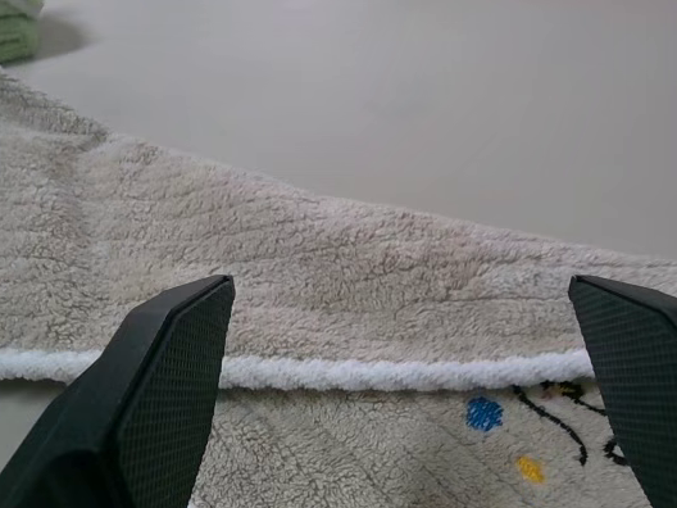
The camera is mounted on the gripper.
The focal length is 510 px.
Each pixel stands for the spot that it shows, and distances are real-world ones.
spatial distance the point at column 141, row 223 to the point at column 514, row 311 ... 0.146 metres
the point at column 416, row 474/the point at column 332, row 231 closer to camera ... the point at column 416, row 474
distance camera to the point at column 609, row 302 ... 0.087 metres
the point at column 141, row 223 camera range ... 0.205 metres
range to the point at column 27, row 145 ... 0.230 metres
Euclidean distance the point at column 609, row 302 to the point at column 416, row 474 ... 0.072 metres
